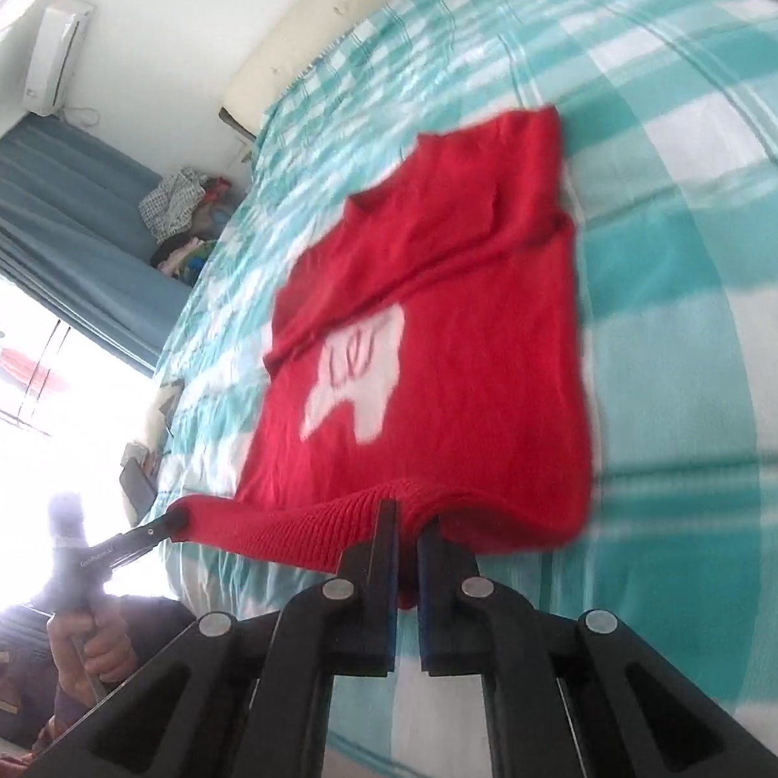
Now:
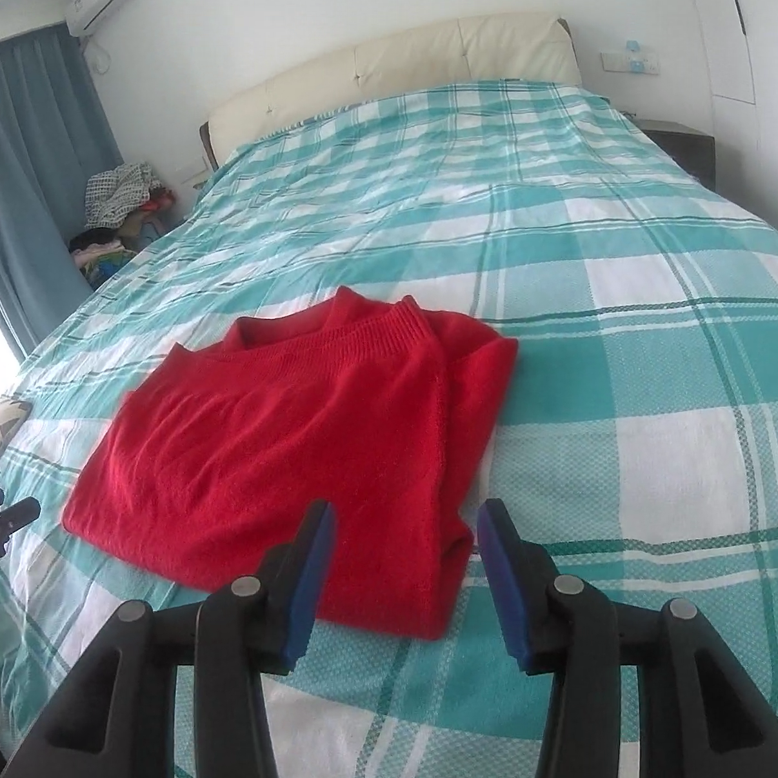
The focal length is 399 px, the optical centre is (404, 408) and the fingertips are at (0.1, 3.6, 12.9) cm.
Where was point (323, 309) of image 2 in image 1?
[413, 156]
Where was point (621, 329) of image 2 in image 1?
[628, 79]
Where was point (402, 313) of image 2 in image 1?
[472, 128]
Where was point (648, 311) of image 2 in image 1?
[641, 62]
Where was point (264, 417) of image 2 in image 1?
[404, 236]
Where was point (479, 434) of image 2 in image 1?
[551, 162]
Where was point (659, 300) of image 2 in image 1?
[646, 53]
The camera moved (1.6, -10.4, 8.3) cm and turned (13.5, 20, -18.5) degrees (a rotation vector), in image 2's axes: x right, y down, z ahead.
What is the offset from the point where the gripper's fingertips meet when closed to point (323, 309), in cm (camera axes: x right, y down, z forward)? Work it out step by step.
Same point in image 1: (413, 156)
Lens distortion: too large to triangulate
Estimated depth ≈ 35.5 cm
Right of the camera ≈ -7.4 cm
Down from the camera ≈ -9.1 cm
Offset = (right, down, depth) - fingertips = (-7.4, -9.1, 35.5) - (0.1, 3.6, 12.9) = (-7.5, -12.7, 22.6) cm
Between the fingers? no
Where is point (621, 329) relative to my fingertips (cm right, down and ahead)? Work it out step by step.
Same point in image 1: (628, 79)
Lens distortion: too large to triangulate
Estimated depth ≈ 24.3 cm
Right of the camera ≈ 15.1 cm
Down from the camera ≈ -5.4 cm
Offset = (right, down, depth) - fingertips = (15.1, -5.4, 24.3) - (0.1, 3.6, 12.9) = (15.0, -9.0, 11.4) cm
Between the fingers? no
